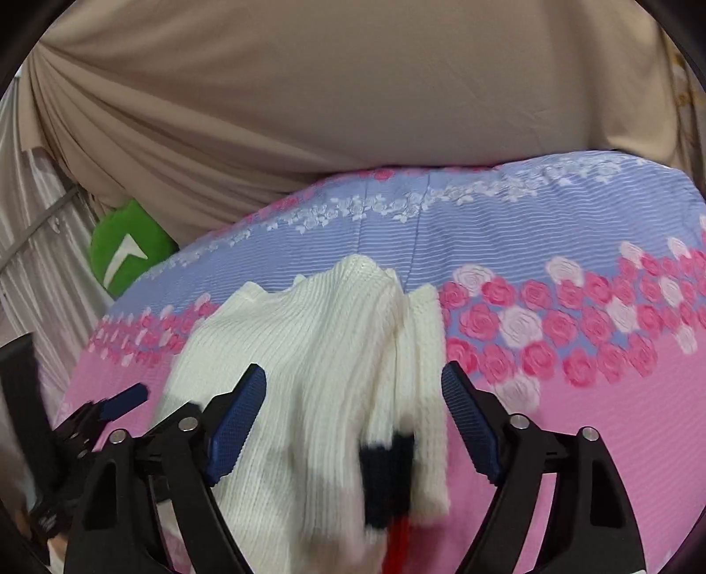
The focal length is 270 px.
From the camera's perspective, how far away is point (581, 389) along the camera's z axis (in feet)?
0.441

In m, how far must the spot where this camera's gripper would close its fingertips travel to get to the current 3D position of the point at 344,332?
0.031

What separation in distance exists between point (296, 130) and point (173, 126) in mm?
250

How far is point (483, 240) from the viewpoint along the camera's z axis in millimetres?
252

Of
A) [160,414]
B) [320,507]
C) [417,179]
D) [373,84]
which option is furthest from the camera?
[417,179]

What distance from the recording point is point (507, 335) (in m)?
0.186

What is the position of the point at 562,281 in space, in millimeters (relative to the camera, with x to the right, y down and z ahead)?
(184, -15, 191)

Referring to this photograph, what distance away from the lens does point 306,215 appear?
0.389 metres

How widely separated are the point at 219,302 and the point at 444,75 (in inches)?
17.53

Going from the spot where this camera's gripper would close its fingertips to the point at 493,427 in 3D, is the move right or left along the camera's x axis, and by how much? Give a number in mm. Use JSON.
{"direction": "right", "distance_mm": 42}

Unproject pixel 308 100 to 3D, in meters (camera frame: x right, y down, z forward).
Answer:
(-0.065, -0.277, 0.310)

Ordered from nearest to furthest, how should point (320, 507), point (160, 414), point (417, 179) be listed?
point (320, 507), point (160, 414), point (417, 179)

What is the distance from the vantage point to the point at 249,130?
366 mm

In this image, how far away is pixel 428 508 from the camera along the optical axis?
11.0 cm

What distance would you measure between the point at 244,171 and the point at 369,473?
548 mm

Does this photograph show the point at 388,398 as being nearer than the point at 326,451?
No

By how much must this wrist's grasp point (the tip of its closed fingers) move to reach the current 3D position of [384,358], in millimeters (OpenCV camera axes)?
(17, 0, 33)

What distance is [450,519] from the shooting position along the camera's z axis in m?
0.118

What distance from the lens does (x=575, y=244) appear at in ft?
0.665

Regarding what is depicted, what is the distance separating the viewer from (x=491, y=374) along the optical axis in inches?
6.80

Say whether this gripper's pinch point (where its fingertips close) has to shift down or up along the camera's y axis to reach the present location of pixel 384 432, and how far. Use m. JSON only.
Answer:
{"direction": "down", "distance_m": 0.034}

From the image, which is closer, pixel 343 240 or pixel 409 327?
pixel 409 327

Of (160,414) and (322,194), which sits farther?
(322,194)

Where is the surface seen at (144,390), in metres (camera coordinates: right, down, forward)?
(-0.195, 0.086, 0.190)

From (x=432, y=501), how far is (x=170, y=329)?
438 mm

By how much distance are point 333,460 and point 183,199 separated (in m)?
0.689

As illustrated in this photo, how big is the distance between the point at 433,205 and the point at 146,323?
0.539m
